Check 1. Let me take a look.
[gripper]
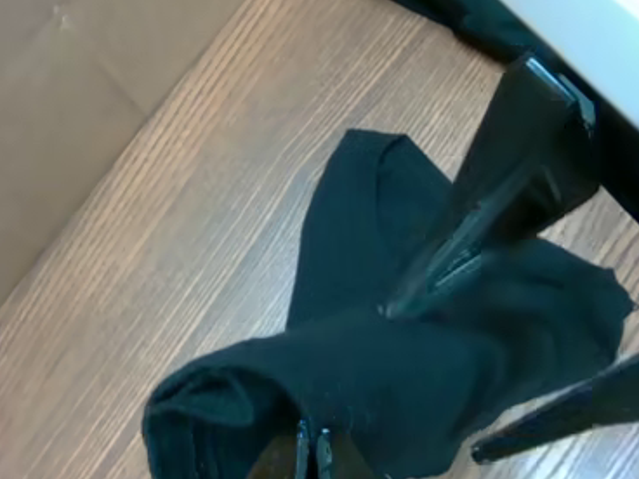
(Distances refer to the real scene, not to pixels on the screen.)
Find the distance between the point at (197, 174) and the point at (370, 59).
6.9 inches

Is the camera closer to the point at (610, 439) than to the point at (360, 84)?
yep

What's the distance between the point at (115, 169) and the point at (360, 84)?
8.8 inches

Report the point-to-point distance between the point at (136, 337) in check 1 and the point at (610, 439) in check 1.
13.3 inches

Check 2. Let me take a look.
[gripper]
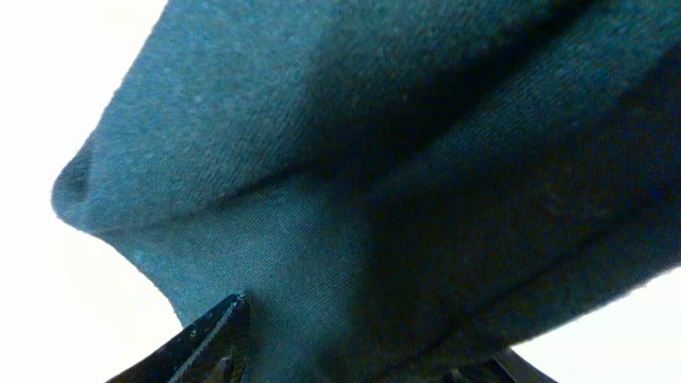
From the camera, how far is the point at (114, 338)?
6.3 inches

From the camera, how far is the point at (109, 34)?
6.6 inches

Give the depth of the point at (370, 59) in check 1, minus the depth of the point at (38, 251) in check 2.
11.9 inches

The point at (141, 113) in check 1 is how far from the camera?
19.5 inches

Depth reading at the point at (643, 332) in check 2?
3.9 inches

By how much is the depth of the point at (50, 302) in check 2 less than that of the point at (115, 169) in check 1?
12.6 inches

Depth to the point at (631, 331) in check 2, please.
4.0 inches

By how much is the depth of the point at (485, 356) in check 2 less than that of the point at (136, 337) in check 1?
14.7 inches

